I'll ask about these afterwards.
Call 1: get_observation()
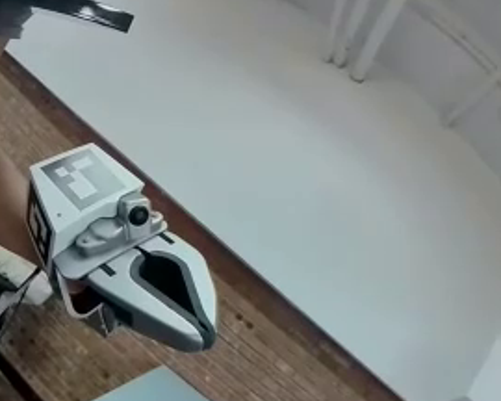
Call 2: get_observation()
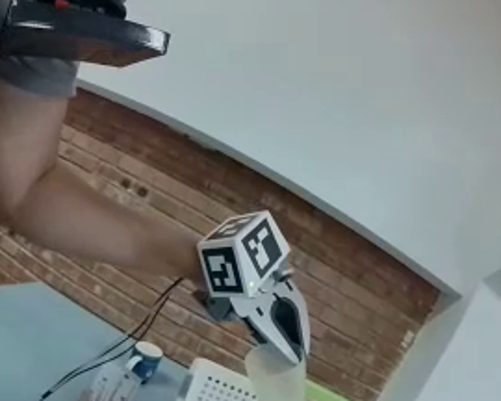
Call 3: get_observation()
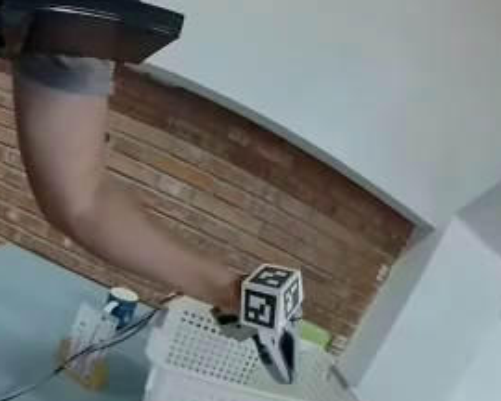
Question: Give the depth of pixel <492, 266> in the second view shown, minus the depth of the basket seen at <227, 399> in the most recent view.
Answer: 0.33 m

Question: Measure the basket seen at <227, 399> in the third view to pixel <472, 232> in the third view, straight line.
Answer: 0.87 m

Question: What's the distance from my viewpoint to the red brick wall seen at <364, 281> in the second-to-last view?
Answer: 0.84 m

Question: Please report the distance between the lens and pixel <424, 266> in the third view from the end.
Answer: 1.31 m

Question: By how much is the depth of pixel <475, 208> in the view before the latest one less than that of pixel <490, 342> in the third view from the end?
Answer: 0.25 m

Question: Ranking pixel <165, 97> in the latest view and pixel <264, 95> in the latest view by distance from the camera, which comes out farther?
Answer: pixel <165, 97> in the latest view

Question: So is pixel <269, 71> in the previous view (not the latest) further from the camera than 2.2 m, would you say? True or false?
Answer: false

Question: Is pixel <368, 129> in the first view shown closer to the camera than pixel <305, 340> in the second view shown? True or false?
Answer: false

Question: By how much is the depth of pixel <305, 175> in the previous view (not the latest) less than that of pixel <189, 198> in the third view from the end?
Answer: 0.68 m

